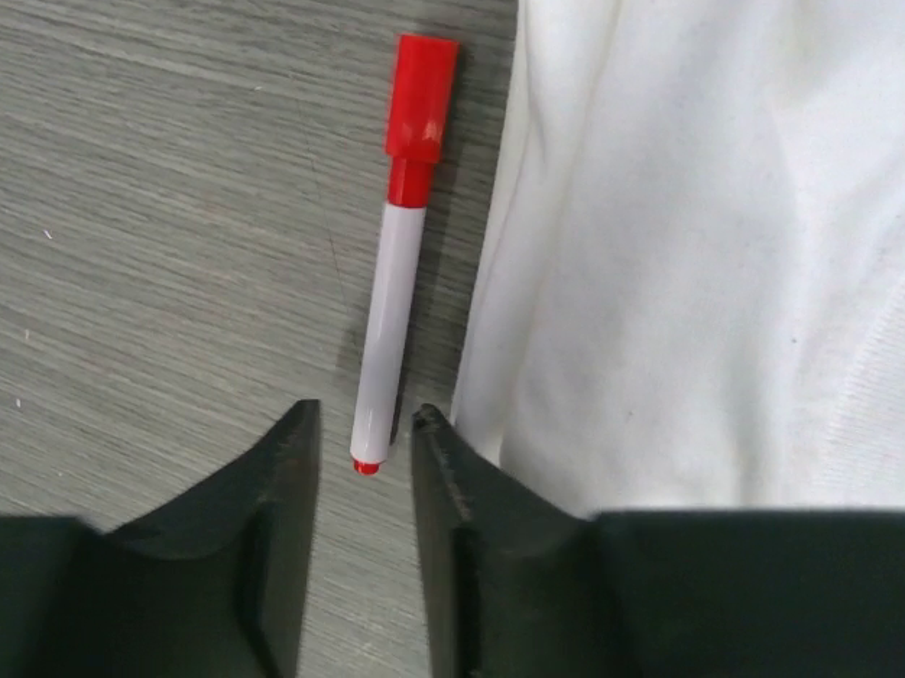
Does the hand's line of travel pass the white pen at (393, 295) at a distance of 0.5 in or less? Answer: no
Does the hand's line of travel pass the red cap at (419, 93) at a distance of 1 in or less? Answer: no
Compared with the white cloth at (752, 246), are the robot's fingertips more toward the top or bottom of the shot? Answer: The robot's fingertips are closer to the bottom edge than the white cloth at (752, 246).
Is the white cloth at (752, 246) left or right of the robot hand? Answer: Right, no doubt.
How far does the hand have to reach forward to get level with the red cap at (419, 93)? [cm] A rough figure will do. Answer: 4 cm from the fingertips.
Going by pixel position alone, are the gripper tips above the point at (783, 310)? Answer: No.
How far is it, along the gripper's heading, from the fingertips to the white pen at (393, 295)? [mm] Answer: Around 18 mm forward.
